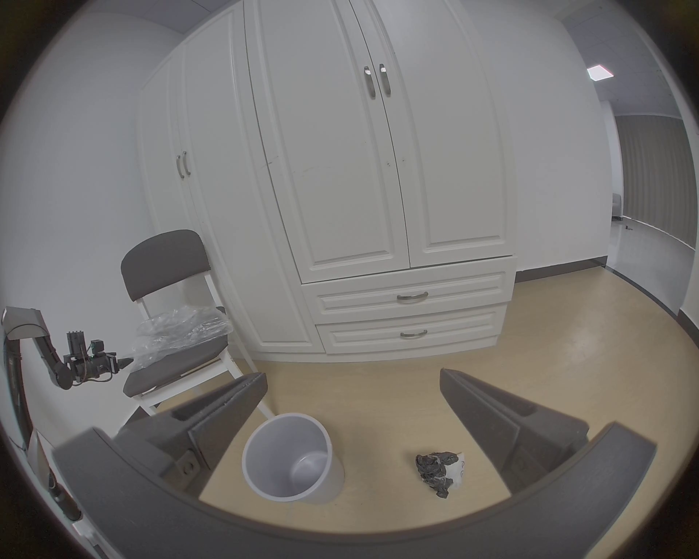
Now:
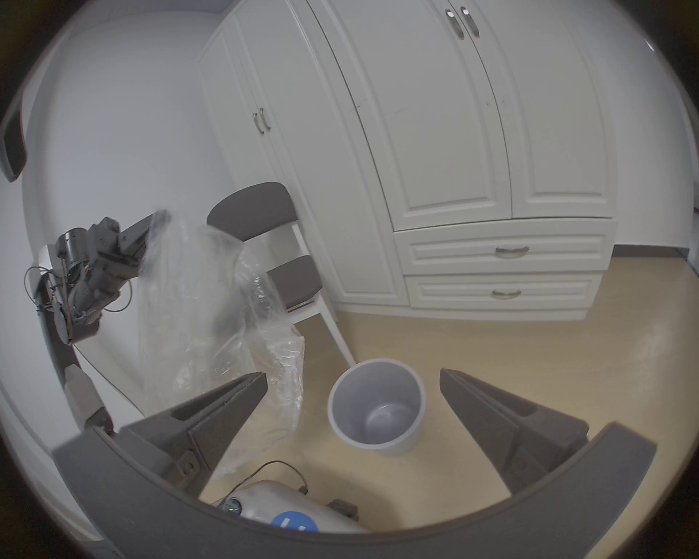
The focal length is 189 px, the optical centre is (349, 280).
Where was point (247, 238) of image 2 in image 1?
[158, 287]
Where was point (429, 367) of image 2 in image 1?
[347, 410]
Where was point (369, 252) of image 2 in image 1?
[280, 303]
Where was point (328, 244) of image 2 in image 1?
[241, 295]
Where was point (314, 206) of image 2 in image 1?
[226, 256]
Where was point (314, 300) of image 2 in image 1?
[221, 358]
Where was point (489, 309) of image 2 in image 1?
[401, 349]
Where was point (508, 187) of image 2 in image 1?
[405, 241]
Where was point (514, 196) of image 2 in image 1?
[411, 248]
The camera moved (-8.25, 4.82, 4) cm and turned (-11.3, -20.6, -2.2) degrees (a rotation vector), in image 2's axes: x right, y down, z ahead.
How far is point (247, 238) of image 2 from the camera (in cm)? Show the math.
Same point in image 1: (158, 287)
Lens distortion: too large to triangulate
Depth ~ 73.3 cm
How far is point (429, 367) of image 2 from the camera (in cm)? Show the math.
Same point in image 1: (347, 410)
Lens distortion: too large to triangulate
Depth ~ 63.6 cm
